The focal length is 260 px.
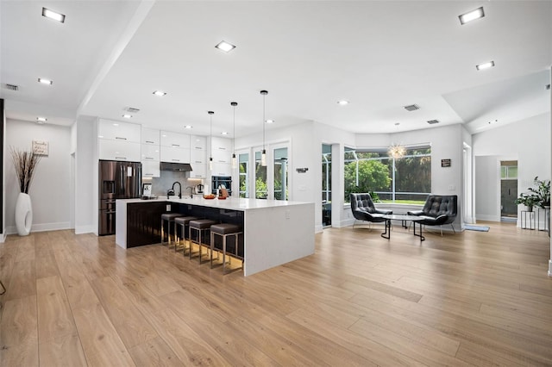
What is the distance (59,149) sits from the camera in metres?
6.88

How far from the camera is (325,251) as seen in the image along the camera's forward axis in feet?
15.2

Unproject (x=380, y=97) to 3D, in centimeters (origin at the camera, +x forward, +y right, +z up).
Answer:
(469, 189, 154)

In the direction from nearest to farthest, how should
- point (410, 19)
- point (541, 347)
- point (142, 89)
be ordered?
point (541, 347) → point (410, 19) → point (142, 89)

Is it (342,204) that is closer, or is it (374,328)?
(374,328)

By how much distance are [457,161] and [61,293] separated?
8184 millimetres

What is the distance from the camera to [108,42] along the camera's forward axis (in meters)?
3.33

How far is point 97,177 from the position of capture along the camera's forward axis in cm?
609

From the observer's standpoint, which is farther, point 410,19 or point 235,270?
point 235,270

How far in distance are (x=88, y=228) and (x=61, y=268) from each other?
308cm

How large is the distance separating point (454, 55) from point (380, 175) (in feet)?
17.7

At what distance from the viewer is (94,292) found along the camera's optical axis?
9.42 feet

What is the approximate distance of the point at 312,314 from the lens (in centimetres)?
240

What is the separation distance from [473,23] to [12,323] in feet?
16.5

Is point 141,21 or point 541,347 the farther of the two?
point 141,21

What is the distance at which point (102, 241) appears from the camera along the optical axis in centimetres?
542

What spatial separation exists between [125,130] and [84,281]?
432 centimetres

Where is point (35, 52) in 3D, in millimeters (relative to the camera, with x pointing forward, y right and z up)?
(3486, -3213, 1759)

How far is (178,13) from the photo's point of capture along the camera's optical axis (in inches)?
93.7

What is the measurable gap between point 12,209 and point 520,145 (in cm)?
1354

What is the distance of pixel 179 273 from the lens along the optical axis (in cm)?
348

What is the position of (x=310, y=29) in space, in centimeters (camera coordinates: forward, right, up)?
(263, 34, 156)

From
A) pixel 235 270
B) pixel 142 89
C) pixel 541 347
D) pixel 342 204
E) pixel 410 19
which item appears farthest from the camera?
pixel 342 204
